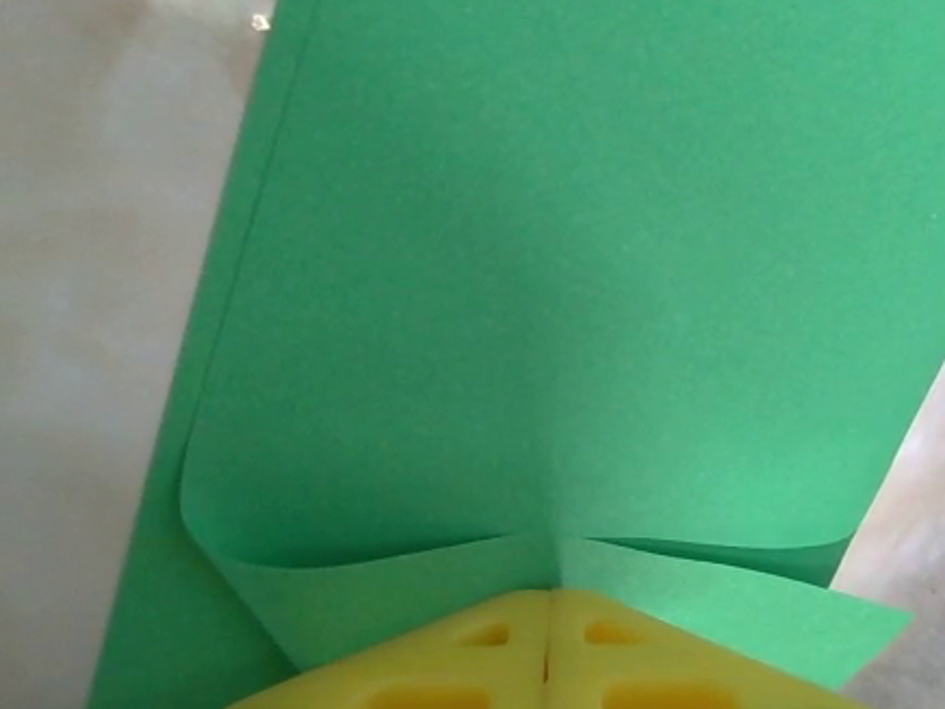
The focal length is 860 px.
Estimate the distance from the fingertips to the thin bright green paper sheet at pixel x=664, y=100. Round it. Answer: Estimated at 0.06 m.
